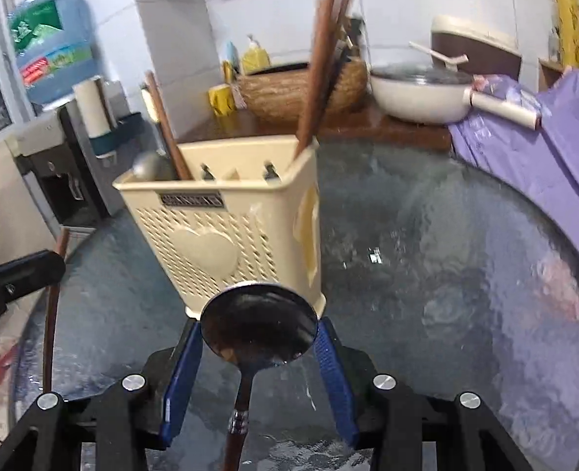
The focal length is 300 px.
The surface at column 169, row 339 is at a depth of 26.9 cm.
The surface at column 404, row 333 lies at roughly 24.3 cm from the camera.
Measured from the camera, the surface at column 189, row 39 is 87.6 cm away.
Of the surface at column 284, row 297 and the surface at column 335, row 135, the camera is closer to the surface at column 284, row 297.
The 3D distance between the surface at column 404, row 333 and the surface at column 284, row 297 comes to 17.4 cm.
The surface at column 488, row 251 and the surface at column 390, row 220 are 13.6 cm apart.
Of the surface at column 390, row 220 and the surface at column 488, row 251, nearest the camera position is the surface at column 488, row 251.
